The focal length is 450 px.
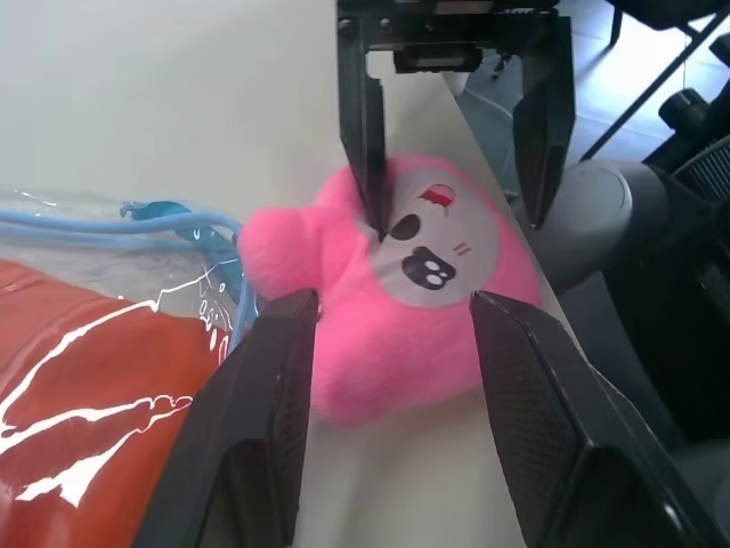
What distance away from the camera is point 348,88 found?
0.162m

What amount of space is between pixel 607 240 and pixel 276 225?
323 mm

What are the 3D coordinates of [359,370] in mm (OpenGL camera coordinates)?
(-1, -27, -130)

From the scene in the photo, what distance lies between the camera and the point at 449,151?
0.740ft

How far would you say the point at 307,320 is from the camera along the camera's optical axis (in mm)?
87

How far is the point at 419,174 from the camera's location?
172 millimetres

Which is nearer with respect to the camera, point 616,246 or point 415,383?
point 415,383

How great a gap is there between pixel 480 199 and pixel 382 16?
0.078 metres

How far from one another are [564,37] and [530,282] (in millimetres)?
89

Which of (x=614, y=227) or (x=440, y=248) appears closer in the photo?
(x=440, y=248)

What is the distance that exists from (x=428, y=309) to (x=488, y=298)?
4.2 cm

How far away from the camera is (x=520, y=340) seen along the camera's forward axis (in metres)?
0.076

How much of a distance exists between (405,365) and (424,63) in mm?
135

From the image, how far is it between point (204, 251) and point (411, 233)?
8.5 cm

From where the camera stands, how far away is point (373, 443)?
0.486ft

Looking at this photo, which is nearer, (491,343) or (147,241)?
(491,343)

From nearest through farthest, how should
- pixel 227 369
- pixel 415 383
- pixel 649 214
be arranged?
1. pixel 227 369
2. pixel 415 383
3. pixel 649 214

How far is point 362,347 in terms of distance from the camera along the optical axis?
0.427 feet

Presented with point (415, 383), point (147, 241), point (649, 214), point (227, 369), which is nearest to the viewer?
point (227, 369)

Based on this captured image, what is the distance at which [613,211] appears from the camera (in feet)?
1.201

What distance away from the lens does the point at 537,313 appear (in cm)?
8.1

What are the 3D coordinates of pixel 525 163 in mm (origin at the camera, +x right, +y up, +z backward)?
(67, 47, -187)

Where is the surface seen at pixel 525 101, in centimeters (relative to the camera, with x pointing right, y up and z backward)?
(6.4, 7.0, -17.8)
